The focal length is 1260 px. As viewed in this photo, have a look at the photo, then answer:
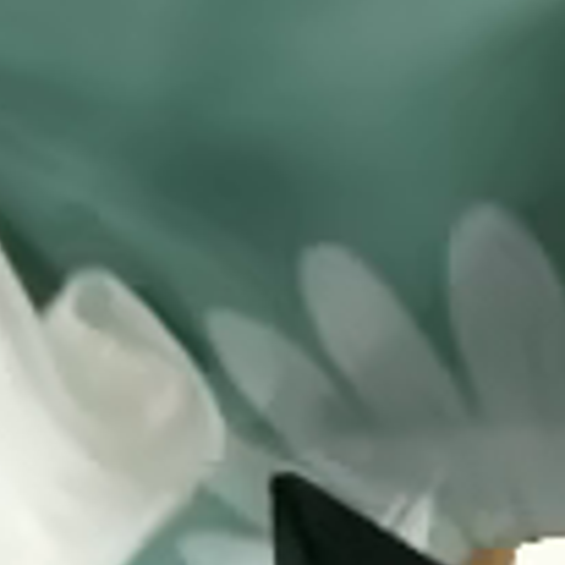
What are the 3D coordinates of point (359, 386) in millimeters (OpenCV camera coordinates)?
(10, 14, 177)

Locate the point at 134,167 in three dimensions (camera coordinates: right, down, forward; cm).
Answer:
(-2.1, -1.6, 17.4)

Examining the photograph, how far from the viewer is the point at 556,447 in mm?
169

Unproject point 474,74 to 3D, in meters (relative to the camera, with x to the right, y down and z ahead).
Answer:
(0.021, -0.024, 0.146)

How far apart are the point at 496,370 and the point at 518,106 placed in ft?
0.122

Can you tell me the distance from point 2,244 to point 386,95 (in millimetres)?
71

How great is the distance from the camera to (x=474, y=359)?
16.7 cm

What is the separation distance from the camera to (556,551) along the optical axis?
0.178 m

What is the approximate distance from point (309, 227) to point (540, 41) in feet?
0.132

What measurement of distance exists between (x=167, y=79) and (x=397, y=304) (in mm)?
42

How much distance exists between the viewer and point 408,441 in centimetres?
17.9

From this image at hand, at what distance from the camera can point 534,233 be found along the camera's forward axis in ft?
0.504

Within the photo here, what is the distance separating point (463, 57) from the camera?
0.477 feet

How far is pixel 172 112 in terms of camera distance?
16.6 cm

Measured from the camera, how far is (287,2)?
0.151m

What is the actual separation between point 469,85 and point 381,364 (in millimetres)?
44

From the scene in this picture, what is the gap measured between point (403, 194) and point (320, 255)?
16mm

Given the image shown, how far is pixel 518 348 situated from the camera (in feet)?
0.536
